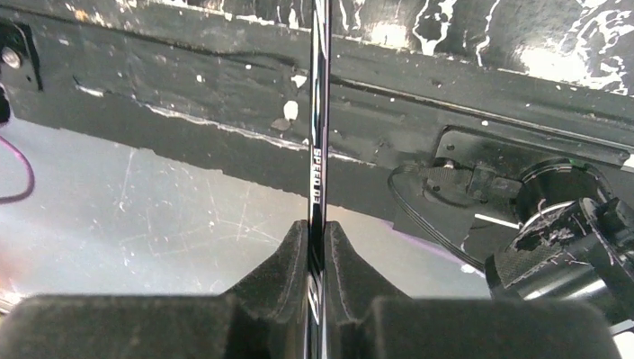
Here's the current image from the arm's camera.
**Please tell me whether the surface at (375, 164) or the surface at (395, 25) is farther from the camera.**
The surface at (375, 164)

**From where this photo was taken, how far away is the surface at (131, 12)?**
Approx. 13.5 inches

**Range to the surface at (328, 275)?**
Approx. 3.6 inches

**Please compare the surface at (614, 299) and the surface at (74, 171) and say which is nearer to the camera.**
The surface at (614, 299)

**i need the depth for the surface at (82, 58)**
Approx. 15.2 inches

